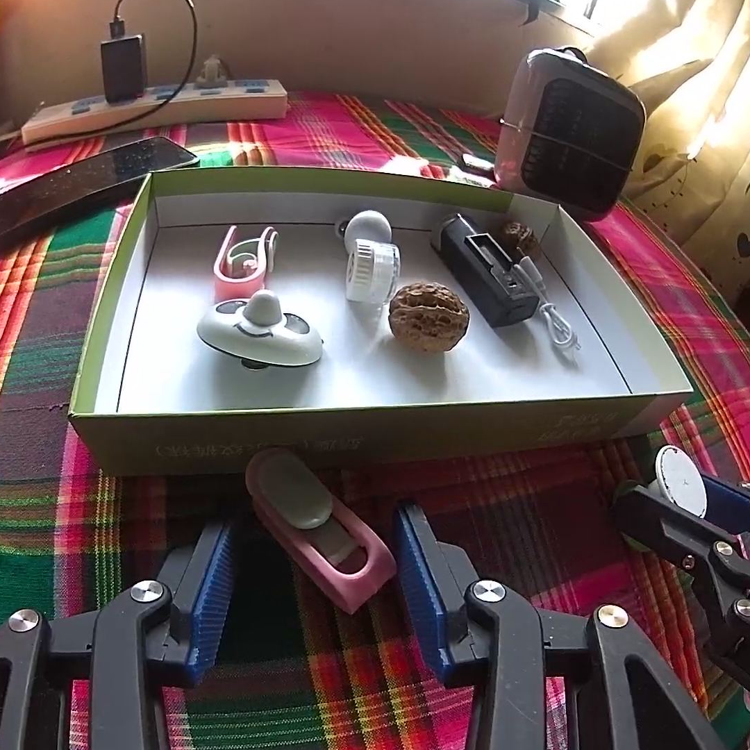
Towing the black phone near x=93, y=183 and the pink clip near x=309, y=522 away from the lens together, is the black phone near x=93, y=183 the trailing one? No
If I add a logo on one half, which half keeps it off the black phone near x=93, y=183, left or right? Right
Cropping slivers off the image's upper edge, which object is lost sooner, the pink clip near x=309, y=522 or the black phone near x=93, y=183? The black phone
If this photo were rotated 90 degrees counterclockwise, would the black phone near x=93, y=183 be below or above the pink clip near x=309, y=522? Below
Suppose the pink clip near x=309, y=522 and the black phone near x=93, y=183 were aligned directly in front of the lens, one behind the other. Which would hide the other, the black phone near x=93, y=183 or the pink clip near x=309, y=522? The pink clip
